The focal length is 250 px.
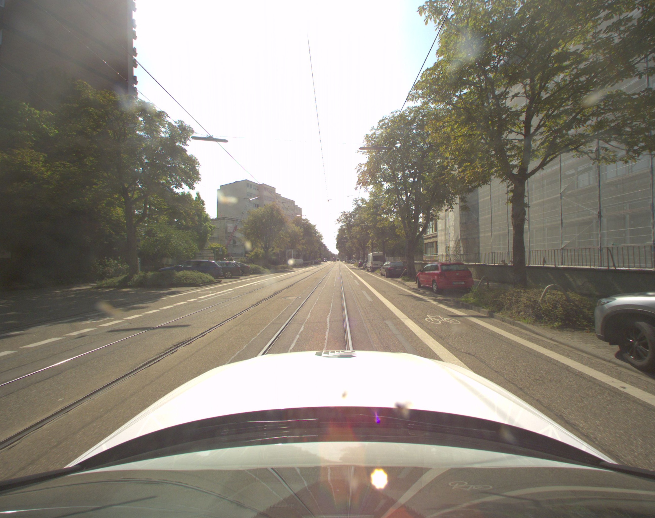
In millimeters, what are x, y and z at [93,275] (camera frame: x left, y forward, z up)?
(15868, 16265, -1196)

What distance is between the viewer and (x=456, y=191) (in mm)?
9113

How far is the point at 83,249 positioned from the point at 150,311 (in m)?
13.3

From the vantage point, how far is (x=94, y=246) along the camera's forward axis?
51.0 feet

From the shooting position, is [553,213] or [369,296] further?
[553,213]

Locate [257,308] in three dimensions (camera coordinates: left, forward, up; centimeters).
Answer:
(237, 775, -160)

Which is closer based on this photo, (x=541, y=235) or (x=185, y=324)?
(x=185, y=324)

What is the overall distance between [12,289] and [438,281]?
22165 mm

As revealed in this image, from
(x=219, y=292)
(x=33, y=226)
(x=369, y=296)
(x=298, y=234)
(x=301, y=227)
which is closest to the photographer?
(x=369, y=296)

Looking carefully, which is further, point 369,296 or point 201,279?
point 201,279

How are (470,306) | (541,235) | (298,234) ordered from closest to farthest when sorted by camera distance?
(470,306)
(541,235)
(298,234)

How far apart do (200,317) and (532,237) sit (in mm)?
25350

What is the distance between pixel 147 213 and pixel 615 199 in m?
30.5

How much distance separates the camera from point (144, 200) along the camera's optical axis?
1551 cm

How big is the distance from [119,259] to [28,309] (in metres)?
12.8

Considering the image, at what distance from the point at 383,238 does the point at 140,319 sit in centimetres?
2193

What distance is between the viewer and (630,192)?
45.5 ft

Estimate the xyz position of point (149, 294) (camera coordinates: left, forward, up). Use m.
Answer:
(8.86, 11.92, -1.77)

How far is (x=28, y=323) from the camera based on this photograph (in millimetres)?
6585

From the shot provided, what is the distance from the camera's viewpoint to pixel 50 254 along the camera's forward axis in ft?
45.3

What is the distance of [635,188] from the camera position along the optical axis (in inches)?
588

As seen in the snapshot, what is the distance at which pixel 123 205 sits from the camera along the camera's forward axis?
589 inches

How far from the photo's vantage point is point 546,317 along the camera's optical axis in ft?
18.2
